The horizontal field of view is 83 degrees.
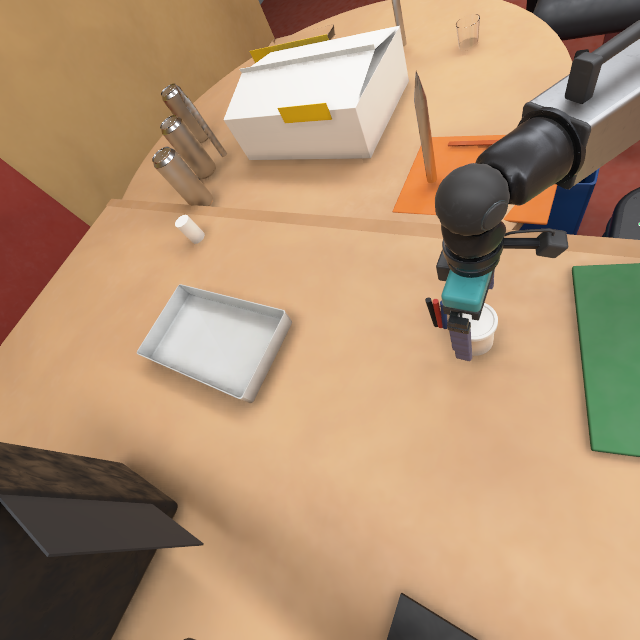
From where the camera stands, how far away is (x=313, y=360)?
0.79 metres

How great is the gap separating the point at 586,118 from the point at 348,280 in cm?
56.0

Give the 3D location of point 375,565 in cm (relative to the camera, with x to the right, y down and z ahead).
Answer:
(8.9, 39.2, 57.5)

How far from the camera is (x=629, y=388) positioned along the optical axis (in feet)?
1.80

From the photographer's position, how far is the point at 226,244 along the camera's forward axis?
109.8 cm

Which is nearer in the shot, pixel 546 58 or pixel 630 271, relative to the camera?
pixel 630 271

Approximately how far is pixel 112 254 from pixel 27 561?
105.2 centimetres

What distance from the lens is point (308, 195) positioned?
3.688 ft

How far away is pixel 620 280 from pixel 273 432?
27.53 inches

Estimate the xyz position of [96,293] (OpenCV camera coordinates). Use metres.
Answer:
(-0.767, -0.091, 1.237)

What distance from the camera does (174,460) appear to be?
2.647 ft

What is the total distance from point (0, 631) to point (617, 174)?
228.2cm

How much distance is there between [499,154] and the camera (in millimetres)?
368

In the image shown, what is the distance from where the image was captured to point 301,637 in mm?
567

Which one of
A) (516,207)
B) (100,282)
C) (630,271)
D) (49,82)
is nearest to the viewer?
(630,271)

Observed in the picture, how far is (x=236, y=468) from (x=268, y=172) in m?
0.97

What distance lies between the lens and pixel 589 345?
0.60m

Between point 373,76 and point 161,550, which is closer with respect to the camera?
point 161,550

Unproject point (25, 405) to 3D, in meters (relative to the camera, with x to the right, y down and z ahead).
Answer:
(-0.896, 0.260, 1.096)

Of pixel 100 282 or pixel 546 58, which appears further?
pixel 100 282

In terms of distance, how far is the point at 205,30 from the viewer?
2.46 meters

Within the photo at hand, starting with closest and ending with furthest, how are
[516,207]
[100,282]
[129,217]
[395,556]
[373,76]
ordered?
[395,556] → [516,207] → [373,76] → [100,282] → [129,217]

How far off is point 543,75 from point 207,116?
133.3 centimetres
